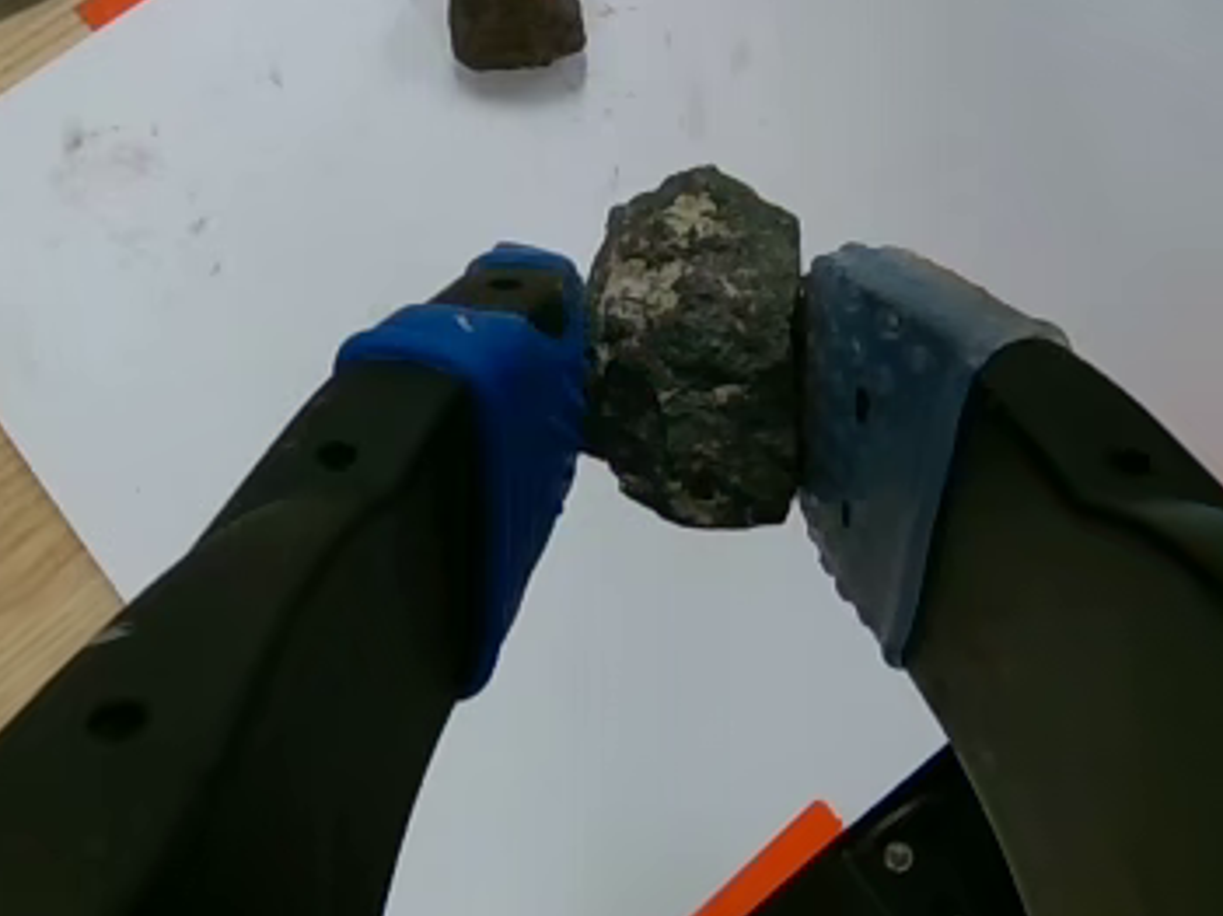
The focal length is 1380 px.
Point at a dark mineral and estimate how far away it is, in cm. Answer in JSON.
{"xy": [697, 270], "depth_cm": 13.8}
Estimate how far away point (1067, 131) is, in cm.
28.1
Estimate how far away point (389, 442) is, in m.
0.106
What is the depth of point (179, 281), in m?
0.265
